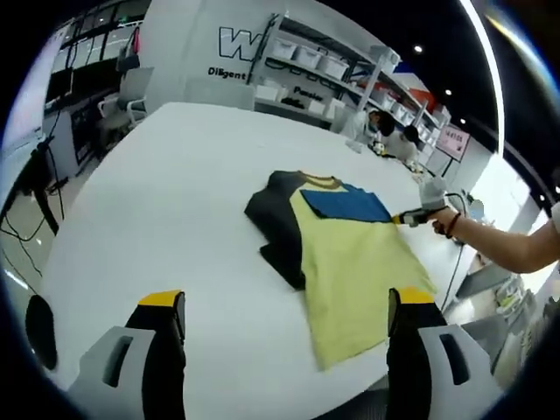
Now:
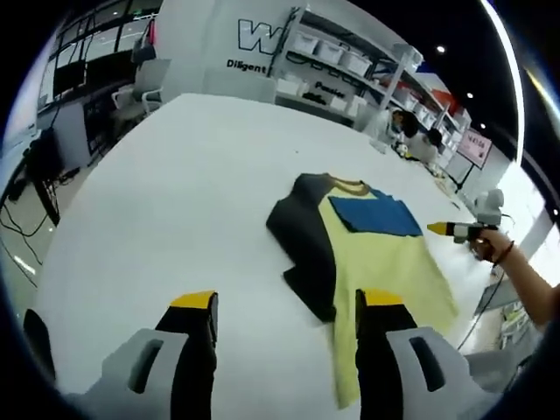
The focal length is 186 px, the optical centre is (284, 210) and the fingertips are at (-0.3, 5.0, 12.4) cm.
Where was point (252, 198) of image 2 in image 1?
[232, 192]
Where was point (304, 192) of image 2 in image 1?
[278, 187]
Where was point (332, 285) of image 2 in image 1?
[300, 259]
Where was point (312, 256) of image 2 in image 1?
[284, 237]
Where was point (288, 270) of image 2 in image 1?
[264, 246]
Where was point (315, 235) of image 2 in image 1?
[286, 221]
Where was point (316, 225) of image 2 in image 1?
[287, 213]
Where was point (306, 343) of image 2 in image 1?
[281, 309]
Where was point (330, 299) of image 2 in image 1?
[298, 269]
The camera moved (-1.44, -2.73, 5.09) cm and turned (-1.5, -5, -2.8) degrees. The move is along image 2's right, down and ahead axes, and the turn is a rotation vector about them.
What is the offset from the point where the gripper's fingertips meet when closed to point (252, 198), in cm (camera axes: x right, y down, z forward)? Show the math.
In image 1: (232, 192)
Lens distortion: small
Corrected for the turn = (232, 192) rotated by (1.5, 5, 2.8) degrees = (250, 185)
Shift in y = 185 - 198 = -13 px
Pixels from centre = 185 - 210 = -25 px
Depth = (focal length × move down - pixels from centre × move ahead) / shift = (186 × (-2.73) - (-25) × 5.09) / (-13) = (-507.78 - (-127.25)) / (-13) = -380.53 / (-13) = 29.3 cm
Right of the camera = (x - centre x) × depth / focal length = (252 - 284) × 29.3 / 186 = -5.0 cm
Down from the camera = (y - centre y) × depth / focal length = (198 - 210) × 29.3 / 186 = -1.9 cm
From the fingertips = (right, down, depth) - fingertips = (-5.0, -1.9, 29.3) - (-0.3, 5.0, 12.4) = (-4.7, -6.9, 16.9) cm
Is that point where the fingertips would close? no
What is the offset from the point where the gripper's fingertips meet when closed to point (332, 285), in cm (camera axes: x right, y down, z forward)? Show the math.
In image 1: (300, 259)
Lens distortion: too large to triangulate
Estimated depth ≈ 20.3 cm
Right of the camera ≈ 5.8 cm
Down from the camera ≈ 9.0 cm
From the fingertips = (right, down, depth) - fingertips = (5.8, 9.0, 20.3) - (-0.3, 5.0, 12.4) = (6.1, 4.0, 7.9) cm
Is that point where the fingertips would close? no
